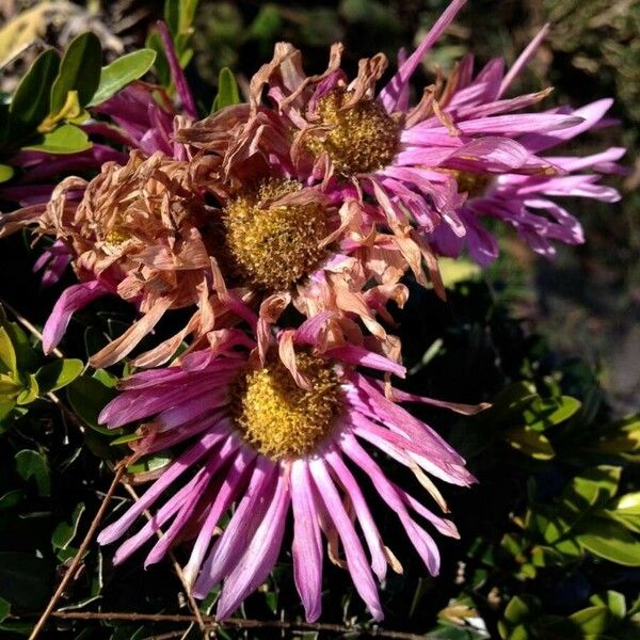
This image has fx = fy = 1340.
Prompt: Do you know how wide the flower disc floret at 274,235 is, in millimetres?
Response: 17 millimetres.

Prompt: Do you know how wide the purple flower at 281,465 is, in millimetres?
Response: 60 millimetres.

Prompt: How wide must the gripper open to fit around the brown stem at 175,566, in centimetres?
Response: 0.1 centimetres.

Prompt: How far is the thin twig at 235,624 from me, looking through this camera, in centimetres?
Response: 21.4 centimetres.

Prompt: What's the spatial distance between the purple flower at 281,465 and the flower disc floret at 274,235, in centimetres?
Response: 3.9 centimetres.

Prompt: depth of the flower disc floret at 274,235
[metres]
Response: 0.217 metres.

